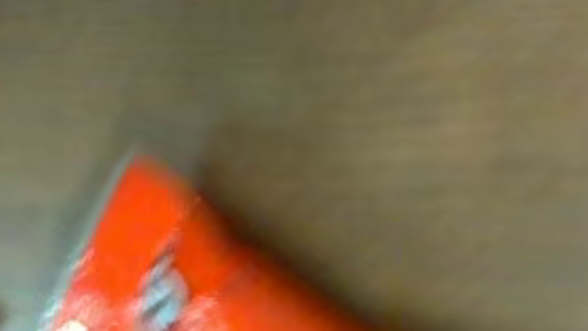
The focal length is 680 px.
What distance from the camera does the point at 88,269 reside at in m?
0.176

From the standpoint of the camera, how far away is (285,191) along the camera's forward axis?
0.191 m

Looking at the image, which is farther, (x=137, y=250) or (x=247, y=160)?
(x=247, y=160)

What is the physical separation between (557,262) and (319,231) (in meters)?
0.061

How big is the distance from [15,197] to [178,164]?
6.7 centimetres

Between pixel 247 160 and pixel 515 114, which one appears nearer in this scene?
pixel 515 114

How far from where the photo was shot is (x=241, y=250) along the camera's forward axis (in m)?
0.198

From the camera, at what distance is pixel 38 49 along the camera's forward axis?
0.712 feet

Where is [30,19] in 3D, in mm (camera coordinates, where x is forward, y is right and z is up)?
(217, -85, 47)

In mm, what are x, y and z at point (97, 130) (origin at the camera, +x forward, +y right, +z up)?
(212, -62, 11)

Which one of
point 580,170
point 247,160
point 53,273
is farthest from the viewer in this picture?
point 53,273

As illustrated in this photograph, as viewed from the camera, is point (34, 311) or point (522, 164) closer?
point (522, 164)

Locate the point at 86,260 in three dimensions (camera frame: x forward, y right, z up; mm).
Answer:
(176, -55, -25)

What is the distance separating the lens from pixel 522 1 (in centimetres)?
16.4

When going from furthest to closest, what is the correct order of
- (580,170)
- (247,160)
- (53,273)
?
(53,273) → (247,160) → (580,170)

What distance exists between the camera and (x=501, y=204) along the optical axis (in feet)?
0.558

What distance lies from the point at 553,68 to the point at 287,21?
0.224ft

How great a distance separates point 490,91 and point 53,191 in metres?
0.140

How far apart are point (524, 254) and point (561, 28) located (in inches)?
2.14

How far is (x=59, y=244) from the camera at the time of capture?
0.729 feet

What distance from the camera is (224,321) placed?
0.159 meters

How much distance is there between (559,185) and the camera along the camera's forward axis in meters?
0.164

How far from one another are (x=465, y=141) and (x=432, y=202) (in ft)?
0.058
